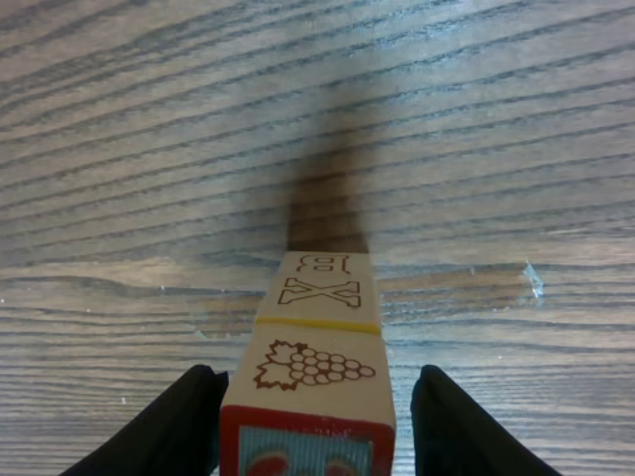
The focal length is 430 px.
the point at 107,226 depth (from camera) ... 16.1 cm
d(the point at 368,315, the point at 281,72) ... 8.6 cm
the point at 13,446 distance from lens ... 19.5 cm
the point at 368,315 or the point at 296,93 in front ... the point at 368,315
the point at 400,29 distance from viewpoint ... 13.6 cm
